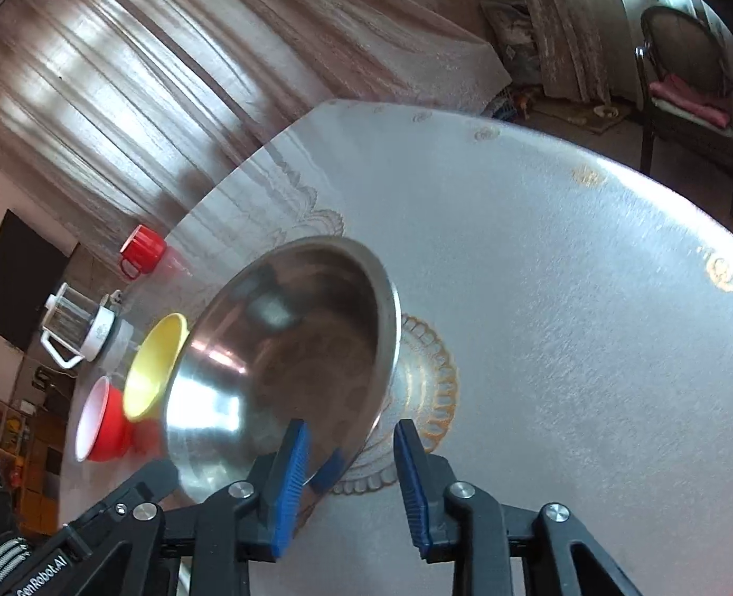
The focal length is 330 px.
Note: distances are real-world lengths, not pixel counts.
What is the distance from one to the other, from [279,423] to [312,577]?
0.325 feet

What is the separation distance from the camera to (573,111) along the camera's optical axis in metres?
1.453

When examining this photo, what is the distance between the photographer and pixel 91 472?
0.309m

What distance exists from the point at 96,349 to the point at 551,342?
30.82 inches

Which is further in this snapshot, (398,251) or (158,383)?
(158,383)

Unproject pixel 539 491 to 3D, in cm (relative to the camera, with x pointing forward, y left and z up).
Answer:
(10.8, -7.8, -8.1)

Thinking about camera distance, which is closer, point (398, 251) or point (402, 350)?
point (402, 350)

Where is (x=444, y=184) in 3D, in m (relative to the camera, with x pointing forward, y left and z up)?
(0.266, -0.068, 0.100)

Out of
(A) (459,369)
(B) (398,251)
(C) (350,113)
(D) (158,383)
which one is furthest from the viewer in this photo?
(C) (350,113)

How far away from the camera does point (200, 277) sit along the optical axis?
0.411 metres

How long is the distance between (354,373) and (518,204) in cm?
16.5

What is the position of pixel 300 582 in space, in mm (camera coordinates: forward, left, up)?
(124, 35, -153)

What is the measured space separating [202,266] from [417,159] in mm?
329

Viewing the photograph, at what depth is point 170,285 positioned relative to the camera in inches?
18.60

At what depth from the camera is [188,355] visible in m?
0.202

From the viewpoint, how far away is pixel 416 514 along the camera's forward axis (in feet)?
0.224

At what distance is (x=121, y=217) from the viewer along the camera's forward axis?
141.8cm

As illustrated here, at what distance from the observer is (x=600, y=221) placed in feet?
0.560

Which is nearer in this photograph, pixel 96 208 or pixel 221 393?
pixel 221 393

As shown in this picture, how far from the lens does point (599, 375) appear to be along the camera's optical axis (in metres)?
0.124

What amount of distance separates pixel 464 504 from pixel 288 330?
17.4cm

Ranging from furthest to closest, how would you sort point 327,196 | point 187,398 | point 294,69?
1. point 294,69
2. point 327,196
3. point 187,398

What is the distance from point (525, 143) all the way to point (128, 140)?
1.801 metres
